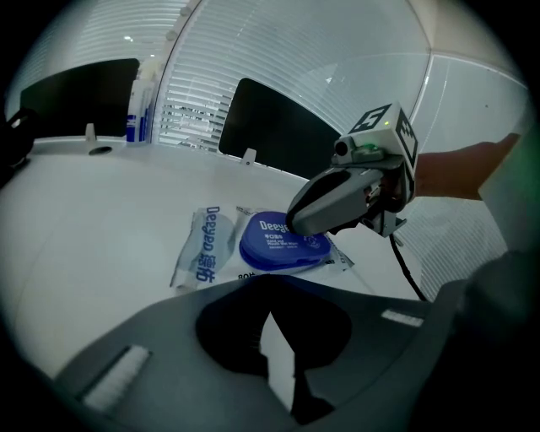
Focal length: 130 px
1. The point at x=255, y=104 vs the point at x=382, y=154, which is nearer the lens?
The closer one is the point at x=382, y=154.
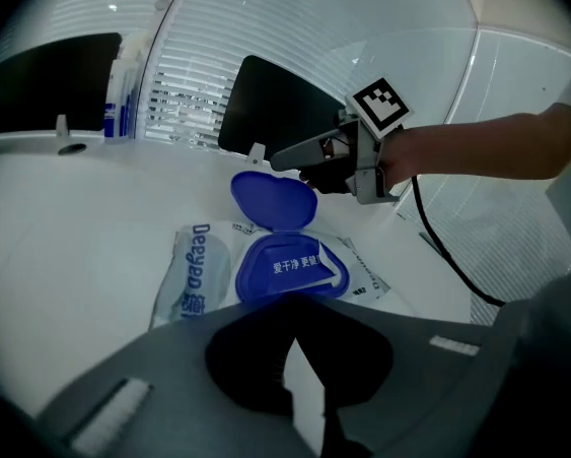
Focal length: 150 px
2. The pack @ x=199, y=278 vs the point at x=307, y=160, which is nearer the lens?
The closer one is the pack @ x=199, y=278.
